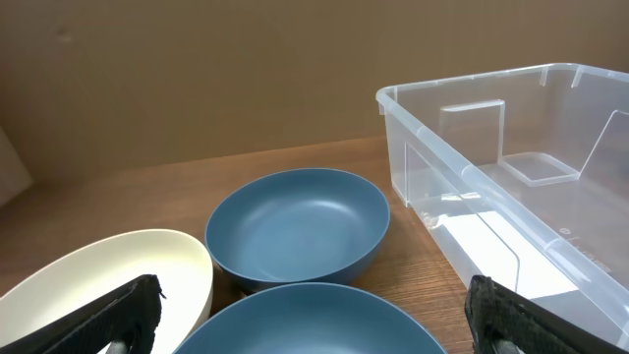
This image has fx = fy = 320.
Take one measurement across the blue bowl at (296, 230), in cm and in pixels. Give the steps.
Real size ≈ 19.8 cm
Edges: (205, 237), (389, 219)
Size in the image = sqrt((389 - 205)^2 + (237 - 219)^2) = 185 px
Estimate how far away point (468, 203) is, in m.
0.25
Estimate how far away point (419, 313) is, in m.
0.28
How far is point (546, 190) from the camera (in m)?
0.41
